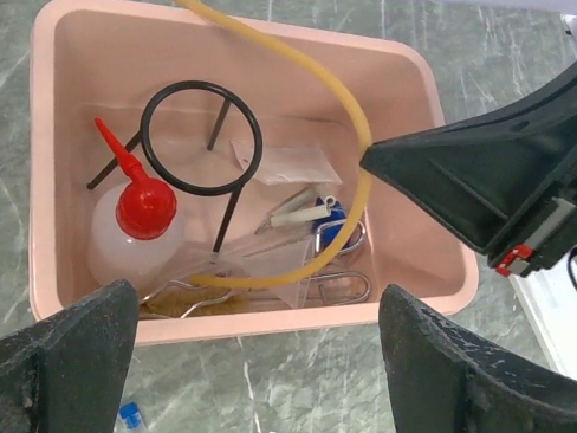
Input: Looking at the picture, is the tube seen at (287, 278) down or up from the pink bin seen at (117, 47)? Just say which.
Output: Down.
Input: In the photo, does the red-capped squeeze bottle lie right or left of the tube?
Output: Left.
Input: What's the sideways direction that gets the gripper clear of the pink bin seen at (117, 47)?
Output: Right.
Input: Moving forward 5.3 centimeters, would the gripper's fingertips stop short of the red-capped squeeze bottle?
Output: Yes.
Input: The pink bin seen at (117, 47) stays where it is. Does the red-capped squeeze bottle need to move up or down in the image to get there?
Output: Up.
